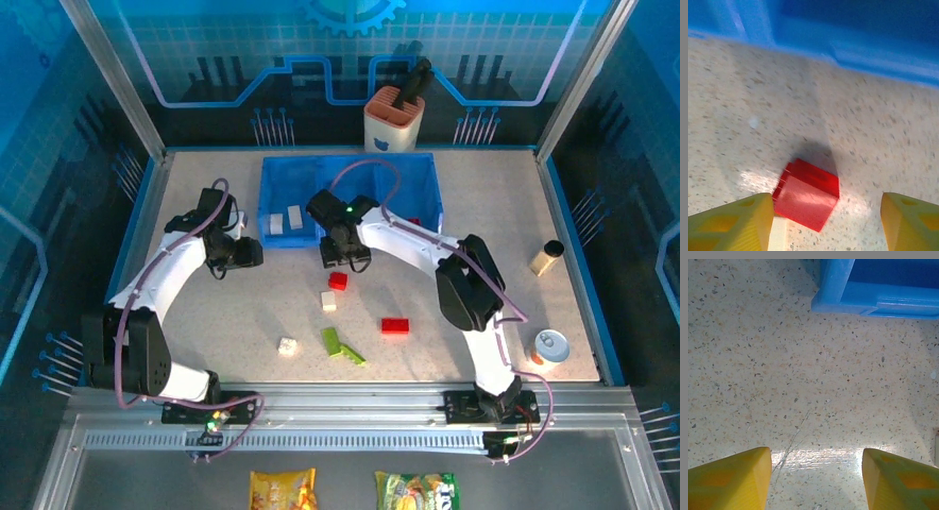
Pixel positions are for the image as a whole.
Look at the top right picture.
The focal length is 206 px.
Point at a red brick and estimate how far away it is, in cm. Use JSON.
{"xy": [807, 194], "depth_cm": 13.7}
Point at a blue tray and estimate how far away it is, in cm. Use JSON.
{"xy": [875, 57], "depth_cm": 10.2}
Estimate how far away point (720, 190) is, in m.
0.176
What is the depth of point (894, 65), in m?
0.104
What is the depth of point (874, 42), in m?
0.098
